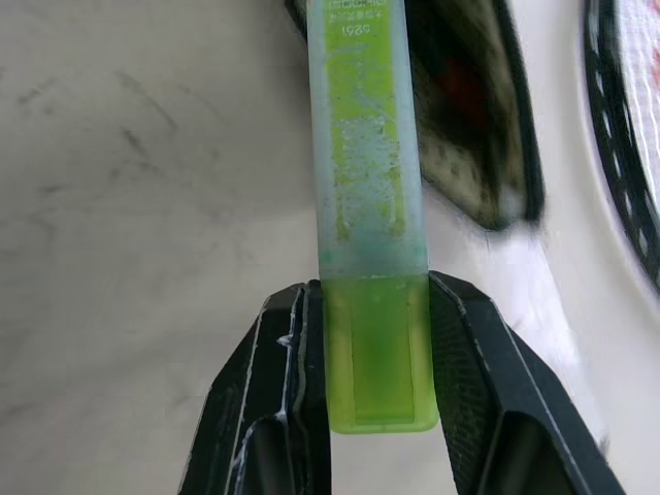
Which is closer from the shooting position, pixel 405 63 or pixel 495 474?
pixel 495 474

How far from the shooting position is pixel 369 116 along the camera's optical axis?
0.090m

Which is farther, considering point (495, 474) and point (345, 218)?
point (345, 218)

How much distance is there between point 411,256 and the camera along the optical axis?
0.286 feet

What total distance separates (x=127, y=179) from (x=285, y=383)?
0.096m

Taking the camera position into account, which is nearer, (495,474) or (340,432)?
(495,474)

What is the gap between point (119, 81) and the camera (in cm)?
13.2

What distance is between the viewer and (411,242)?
8.8 centimetres

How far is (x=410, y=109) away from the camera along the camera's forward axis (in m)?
0.093

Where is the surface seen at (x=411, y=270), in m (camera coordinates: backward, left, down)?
(-0.087, -0.019, 0.005)

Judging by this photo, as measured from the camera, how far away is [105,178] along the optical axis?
124mm

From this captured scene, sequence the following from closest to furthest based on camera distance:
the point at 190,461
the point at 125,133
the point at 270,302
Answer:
1. the point at 190,461
2. the point at 270,302
3. the point at 125,133

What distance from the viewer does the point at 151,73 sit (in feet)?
0.448

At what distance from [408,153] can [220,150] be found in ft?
0.249

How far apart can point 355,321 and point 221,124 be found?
3.62 inches

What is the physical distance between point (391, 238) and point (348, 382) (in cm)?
3.2

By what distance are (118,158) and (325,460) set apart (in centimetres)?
11.1

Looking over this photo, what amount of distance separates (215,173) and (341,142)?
2.51 inches

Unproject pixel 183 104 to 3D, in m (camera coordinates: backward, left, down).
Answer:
(-0.139, 0.049, -0.049)

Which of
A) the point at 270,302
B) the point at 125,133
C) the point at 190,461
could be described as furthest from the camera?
the point at 125,133

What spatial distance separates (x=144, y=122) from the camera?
0.133m

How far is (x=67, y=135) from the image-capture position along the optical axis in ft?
0.400

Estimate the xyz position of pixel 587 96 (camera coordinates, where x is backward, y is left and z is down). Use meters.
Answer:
(-0.276, -0.180, -0.104)
